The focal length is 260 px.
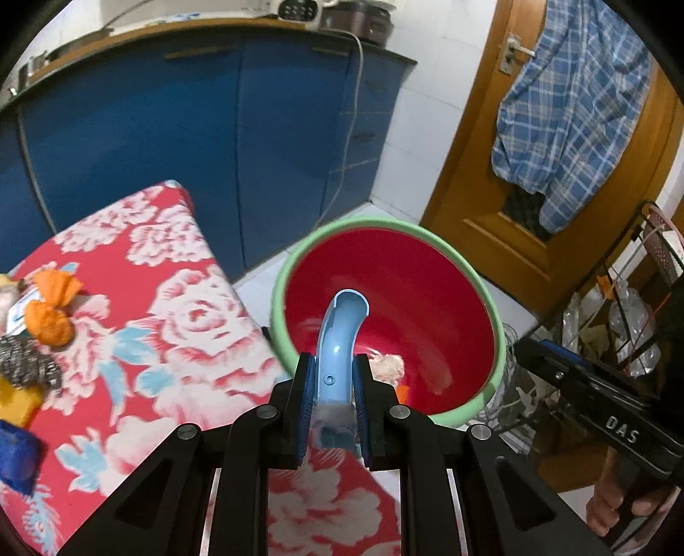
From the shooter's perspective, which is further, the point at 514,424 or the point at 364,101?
the point at 364,101

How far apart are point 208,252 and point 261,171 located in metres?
0.528

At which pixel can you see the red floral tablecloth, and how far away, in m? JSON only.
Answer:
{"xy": [187, 325], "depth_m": 0.176}

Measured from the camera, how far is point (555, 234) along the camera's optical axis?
0.767 metres

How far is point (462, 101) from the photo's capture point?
75.0cm

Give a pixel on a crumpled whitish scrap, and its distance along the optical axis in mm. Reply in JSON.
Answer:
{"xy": [387, 366], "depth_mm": 423}

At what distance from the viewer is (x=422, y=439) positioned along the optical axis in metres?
0.062

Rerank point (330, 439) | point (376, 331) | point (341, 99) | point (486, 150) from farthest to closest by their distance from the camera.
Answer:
1. point (486, 150)
2. point (341, 99)
3. point (376, 331)
4. point (330, 439)

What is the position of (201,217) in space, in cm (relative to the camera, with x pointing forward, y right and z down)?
(59.2, -34.4, -19.1)

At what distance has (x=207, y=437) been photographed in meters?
0.066

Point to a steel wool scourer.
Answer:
(25, 363)

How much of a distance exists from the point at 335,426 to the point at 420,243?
276 millimetres

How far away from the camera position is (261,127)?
1.820 ft

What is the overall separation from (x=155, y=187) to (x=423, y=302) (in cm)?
42.5

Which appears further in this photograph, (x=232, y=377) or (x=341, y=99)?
(x=341, y=99)

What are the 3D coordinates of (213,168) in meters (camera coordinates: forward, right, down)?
(0.529, -0.291, -0.294)

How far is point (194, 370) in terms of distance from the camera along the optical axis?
0.156 metres

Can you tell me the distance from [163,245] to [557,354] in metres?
0.338

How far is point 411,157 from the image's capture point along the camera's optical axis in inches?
41.38

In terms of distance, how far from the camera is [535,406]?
1.875ft
